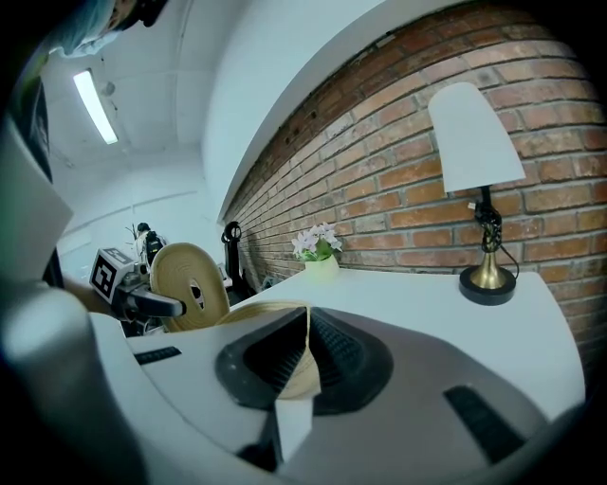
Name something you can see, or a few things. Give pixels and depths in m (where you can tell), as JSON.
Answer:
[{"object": "box", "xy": [237, 318]}, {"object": "lid", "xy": [189, 283], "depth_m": 0.224}]

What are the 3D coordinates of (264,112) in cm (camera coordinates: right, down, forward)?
(-17.5, -52.8, 46.6)

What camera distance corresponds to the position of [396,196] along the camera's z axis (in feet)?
1.166

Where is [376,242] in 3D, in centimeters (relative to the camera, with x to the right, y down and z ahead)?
(23.0, 1.3, 44.5)

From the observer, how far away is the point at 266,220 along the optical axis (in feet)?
3.395

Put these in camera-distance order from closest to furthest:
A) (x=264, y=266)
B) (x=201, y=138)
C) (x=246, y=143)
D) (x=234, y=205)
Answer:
(x=246, y=143) < (x=264, y=266) < (x=234, y=205) < (x=201, y=138)

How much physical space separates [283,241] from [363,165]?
663 mm

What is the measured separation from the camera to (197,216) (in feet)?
7.520

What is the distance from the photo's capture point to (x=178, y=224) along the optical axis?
2081 mm

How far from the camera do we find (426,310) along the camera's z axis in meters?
0.219

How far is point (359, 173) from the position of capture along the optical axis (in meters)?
0.419

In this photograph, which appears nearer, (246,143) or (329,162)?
(329,162)

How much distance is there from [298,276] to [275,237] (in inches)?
17.26

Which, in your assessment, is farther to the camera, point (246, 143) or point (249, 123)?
point (246, 143)

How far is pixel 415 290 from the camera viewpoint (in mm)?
289

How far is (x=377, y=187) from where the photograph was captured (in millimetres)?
392

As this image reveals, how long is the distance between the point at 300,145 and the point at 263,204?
54.1 cm

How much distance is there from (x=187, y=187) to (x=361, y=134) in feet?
10.372
